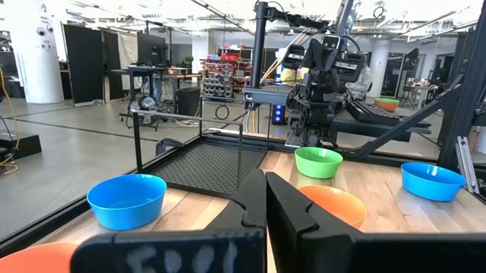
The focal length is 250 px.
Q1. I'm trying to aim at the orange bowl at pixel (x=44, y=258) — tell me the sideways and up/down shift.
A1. left by 234 mm, then down by 162 mm

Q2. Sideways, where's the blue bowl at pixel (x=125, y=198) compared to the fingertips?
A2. left by 215 mm

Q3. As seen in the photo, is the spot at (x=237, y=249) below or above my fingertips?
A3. below

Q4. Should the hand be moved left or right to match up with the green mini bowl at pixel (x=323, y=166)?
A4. right

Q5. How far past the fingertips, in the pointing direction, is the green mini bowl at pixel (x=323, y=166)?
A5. 333 mm

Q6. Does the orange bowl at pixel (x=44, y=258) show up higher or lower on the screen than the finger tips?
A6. lower

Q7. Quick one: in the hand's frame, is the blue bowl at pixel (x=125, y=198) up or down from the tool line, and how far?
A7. down by 182 mm

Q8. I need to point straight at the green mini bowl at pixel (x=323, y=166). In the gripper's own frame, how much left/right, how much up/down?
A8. right by 139 mm, then down by 157 mm

